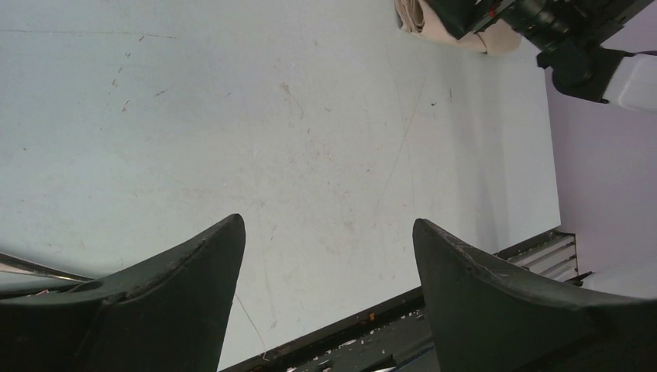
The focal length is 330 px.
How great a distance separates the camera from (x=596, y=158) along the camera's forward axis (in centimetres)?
66.9

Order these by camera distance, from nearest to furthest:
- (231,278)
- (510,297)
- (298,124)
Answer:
(510,297)
(231,278)
(298,124)

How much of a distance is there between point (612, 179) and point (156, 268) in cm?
82.8

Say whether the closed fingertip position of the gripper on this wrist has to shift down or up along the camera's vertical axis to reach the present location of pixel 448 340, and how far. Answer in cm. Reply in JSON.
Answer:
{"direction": "down", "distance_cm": 3.1}

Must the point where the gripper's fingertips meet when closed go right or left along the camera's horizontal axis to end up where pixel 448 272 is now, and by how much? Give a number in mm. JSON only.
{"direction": "right", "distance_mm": 39}

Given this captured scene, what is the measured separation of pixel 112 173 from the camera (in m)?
0.271

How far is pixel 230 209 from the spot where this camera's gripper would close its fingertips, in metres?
0.197

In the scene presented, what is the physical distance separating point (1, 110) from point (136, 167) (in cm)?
9.2

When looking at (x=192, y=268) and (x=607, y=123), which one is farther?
(x=607, y=123)

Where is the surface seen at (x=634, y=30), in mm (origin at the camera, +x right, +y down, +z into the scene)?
(549, -283, 598)

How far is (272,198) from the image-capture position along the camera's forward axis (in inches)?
13.63

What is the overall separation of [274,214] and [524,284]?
0.947ft

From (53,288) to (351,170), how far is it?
29.6 centimetres

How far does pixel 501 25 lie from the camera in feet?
1.771

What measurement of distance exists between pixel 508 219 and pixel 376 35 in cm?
39.3

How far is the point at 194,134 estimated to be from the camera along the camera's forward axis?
306 millimetres

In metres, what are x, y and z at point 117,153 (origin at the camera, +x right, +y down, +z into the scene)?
(-0.176, -0.028, 0.273)

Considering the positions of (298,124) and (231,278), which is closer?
(231,278)

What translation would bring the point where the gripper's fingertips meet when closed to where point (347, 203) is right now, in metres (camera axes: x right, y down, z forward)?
(0.022, 0.001, 0.249)

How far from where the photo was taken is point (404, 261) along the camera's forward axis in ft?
1.461

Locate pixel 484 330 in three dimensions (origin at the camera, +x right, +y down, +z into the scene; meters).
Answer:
(0.038, 0.035, 0.081)

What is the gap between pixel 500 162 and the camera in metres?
0.581

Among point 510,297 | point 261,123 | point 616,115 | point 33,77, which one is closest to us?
point 510,297

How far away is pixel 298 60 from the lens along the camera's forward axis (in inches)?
14.55

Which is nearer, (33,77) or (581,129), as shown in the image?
(33,77)

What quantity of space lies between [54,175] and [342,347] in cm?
32.6

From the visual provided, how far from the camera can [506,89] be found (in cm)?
60.1
